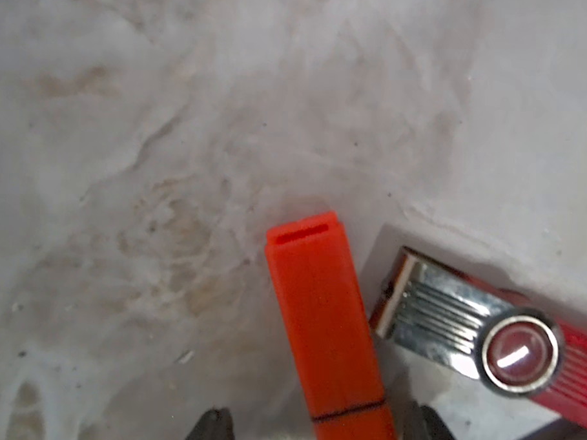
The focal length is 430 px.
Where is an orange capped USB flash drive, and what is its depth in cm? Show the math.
Location: (330, 351)
Opposite edges: (294, 360), (372, 340)
Apparent size = sqrt((372 - 294)**2 + (360 - 340)**2) = 81 px
Physical size ~ 1.6 cm
Distance from the camera = focal length * physical size / apparent size = 430 * 1.6 / 81 = 8.5 cm
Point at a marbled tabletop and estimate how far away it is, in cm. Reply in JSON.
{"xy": [112, 49], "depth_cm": 8.7}
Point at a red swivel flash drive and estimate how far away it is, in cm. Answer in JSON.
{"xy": [501, 344], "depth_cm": 8.7}
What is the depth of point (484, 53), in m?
0.088
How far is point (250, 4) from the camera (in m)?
0.086
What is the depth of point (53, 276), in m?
0.093
